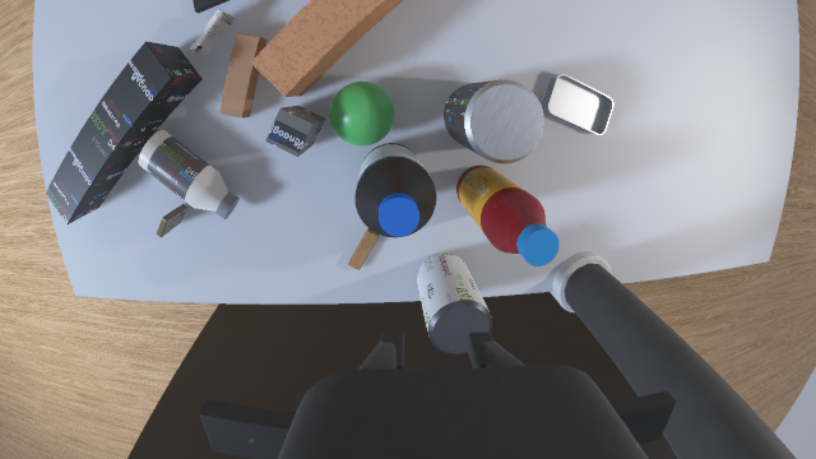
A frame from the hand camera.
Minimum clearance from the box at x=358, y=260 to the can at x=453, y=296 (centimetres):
6
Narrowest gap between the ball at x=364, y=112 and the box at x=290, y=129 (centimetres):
1
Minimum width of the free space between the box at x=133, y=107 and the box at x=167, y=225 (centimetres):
9
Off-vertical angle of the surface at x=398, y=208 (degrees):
90
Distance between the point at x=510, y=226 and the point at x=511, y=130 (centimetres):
8
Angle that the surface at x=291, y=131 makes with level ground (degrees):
0
